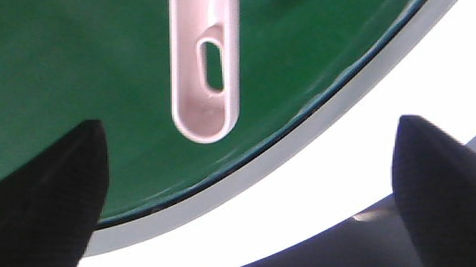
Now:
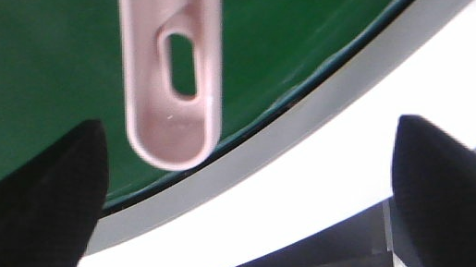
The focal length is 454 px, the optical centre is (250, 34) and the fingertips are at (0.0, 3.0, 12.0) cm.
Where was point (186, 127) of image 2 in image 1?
[214, 112]
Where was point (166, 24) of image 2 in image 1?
[203, 34]
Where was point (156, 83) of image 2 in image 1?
[194, 78]
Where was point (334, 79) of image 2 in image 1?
[348, 86]
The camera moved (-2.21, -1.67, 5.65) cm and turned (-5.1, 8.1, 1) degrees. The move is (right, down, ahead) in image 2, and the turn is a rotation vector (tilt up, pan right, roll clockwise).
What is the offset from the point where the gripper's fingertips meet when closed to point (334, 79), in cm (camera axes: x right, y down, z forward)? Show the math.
Same point in image 1: (348, 86)
Lens distortion: small
With the camera's turn undone = (348, 86) rotated by (5.1, -8.1, -1) degrees = (282, 44)
Parallax in x = 282 - 334 = -52 px
Pixels from centre = 282 - 250 = 32 px
Depth = (focal length * move right - pixels from centre * move ahead) / parallax = (454 * (-2.21) - 32 * 5.65) / (-52) = (-1003.34 - 180.8) / (-52) = -1184.14 / (-52) = 22.8 cm
Right of the camera = (x - centre x) * depth / focal length = (334 - 250) * 22.8 / 454 = 4.2 cm
Down from the camera = (y - centre y) * depth / focal length = (79 - 34) * 22.8 / 454 = 2.3 cm
From the fingertips = (right, down, depth) - fingertips = (4.2, 2.3, 22.8) - (0.0, 3.0, 12.0) = (4.2, -0.7, 10.8) cm
Between the fingers? no
